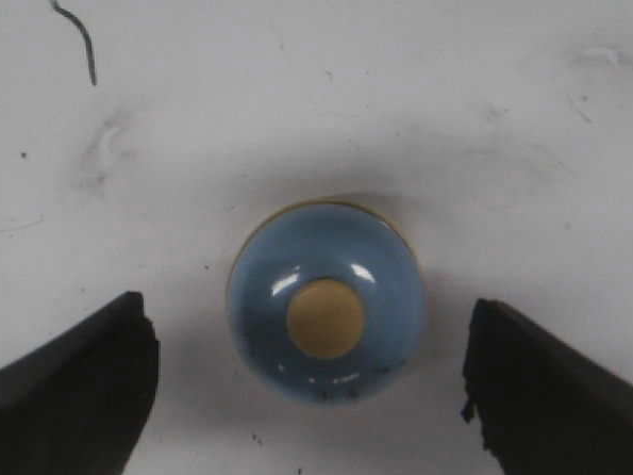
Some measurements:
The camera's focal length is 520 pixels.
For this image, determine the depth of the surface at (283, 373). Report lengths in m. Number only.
0.142
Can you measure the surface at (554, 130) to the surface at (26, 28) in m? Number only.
0.186
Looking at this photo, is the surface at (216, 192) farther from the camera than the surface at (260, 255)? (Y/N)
Y
